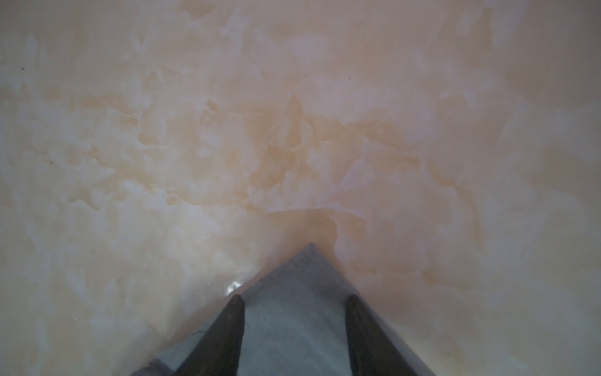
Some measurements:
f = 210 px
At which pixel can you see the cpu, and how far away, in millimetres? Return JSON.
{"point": null, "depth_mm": null}
